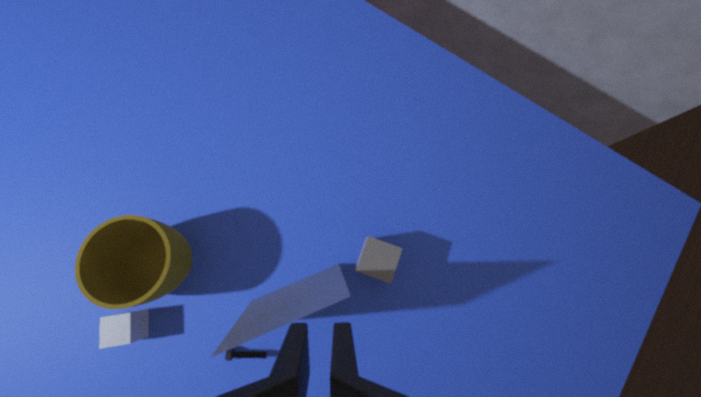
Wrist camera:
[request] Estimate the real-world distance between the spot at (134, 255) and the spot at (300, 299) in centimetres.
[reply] approx. 17.8 cm
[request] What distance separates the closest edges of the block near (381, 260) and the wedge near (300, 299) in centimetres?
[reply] approx. 1.2 cm
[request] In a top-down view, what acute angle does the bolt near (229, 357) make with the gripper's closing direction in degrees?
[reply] approx. 2 degrees
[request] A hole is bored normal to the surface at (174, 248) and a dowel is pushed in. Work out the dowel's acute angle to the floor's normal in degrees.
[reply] approx. 89 degrees
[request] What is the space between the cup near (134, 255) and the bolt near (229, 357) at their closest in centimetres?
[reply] approx. 7.1 cm
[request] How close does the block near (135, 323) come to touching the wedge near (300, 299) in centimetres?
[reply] approx. 9.4 cm
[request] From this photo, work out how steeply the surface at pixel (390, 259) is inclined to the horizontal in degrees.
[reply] approx. 0 degrees
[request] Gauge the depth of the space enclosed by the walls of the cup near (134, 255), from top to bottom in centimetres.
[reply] approx. 4.6 cm
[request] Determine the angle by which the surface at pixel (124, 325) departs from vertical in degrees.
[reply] approx. 90 degrees
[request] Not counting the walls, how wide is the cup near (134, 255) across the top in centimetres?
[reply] approx. 6.6 cm
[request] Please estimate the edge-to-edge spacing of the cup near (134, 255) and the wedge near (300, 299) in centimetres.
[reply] approx. 6.2 cm
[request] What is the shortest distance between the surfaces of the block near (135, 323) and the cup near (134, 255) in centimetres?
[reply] approx. 0.8 cm
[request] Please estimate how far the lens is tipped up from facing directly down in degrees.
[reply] approx. 13 degrees
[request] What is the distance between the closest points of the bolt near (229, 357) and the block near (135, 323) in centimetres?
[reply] approx. 7.4 cm
